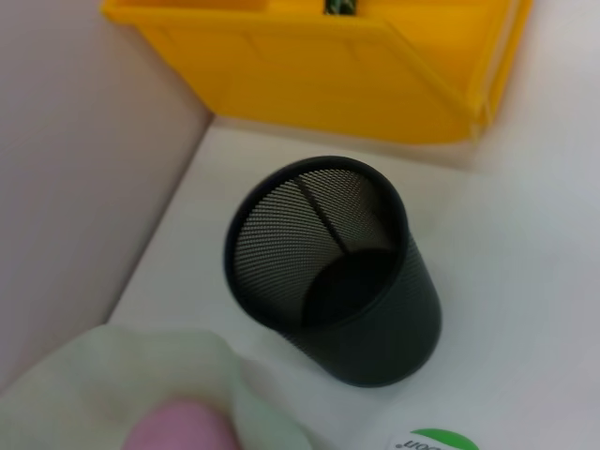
how far apart the spot at <240, 35> and the plate @ <142, 383>
Answer in centimetres. A rough figure will do. Just the number.
20
What is the true 3D distance from the spot at <50, 292> to the peach @ <177, 427> in centimetres? A rough figure will do. Just the number.
12
Range to the spot at <240, 35> in centimetres? A rough figure will do. Just the number.
32
